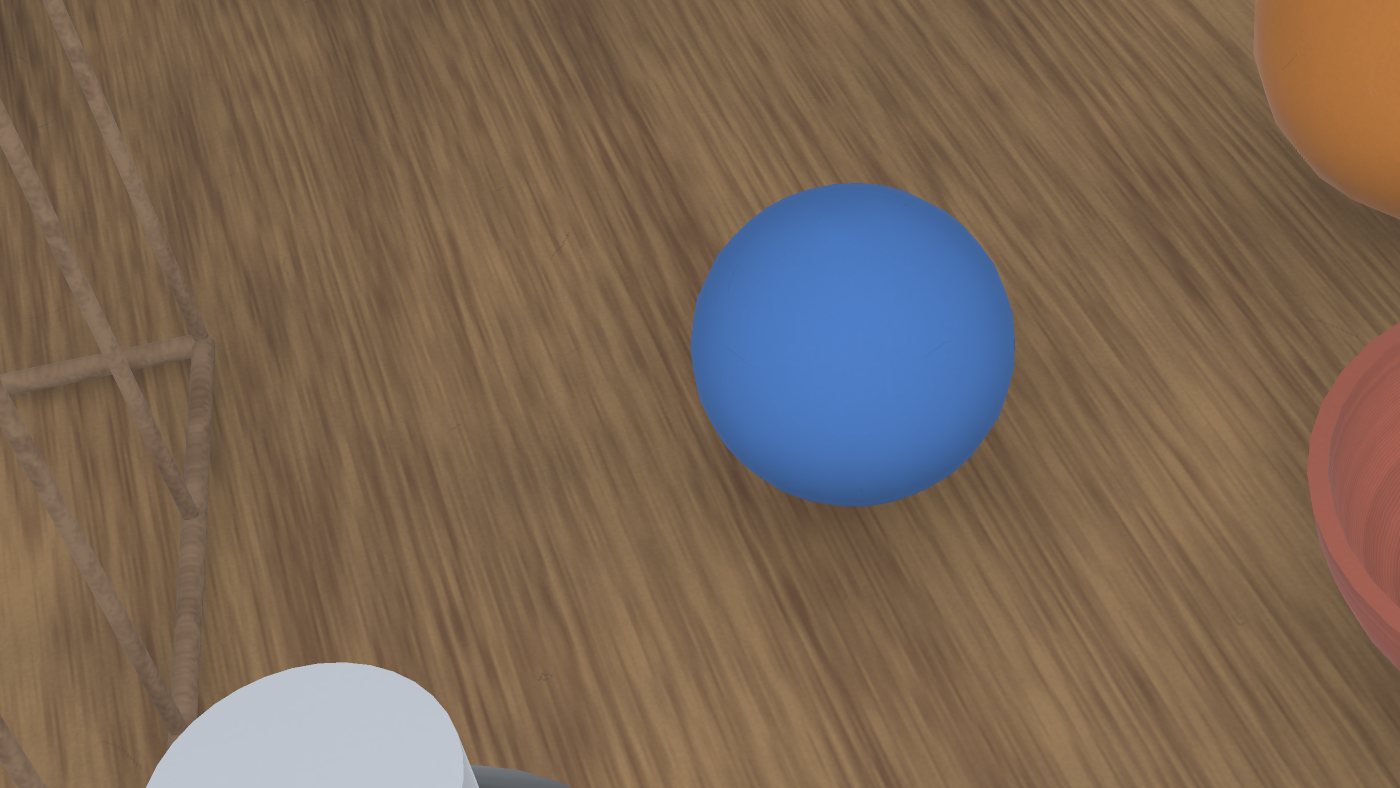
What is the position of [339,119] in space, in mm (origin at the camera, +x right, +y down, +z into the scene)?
(-81, -62, 480)

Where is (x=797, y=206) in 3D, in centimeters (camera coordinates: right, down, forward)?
(1.6, -3.1, 35.0)

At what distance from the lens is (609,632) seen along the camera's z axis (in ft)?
1.186

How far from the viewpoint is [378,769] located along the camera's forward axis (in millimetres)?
191

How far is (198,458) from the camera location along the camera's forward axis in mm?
401

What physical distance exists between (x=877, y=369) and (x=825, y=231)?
25 millimetres

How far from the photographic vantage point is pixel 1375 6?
1.173ft

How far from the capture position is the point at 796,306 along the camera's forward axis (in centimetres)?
33.7

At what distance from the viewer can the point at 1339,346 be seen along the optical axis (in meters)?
0.382

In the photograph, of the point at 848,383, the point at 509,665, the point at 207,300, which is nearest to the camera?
the point at 848,383

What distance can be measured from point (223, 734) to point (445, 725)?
2.1 cm

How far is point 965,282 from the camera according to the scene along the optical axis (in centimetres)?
34.3

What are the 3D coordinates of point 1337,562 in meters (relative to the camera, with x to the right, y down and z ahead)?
(0.091, 0.024, 0.304)

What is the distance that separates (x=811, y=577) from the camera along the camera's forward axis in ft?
1.192

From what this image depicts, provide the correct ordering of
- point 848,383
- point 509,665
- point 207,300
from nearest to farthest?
point 848,383, point 509,665, point 207,300

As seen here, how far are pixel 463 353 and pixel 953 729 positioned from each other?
13.3 centimetres

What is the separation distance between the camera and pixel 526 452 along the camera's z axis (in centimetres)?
39.5

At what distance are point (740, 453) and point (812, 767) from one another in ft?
0.177

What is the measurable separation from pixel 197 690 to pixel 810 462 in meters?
0.112

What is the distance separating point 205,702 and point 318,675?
0.174m

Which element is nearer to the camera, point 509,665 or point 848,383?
point 848,383

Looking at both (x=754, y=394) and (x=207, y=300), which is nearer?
(x=754, y=394)
